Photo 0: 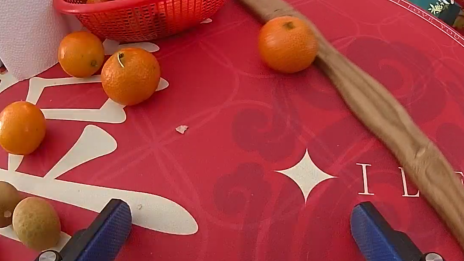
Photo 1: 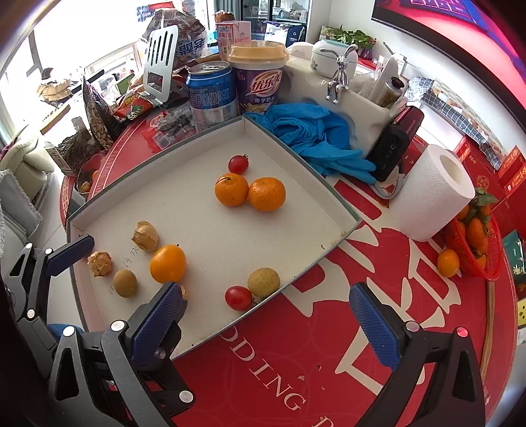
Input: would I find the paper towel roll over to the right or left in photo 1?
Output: right
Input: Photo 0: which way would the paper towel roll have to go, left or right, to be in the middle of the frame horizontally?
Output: right
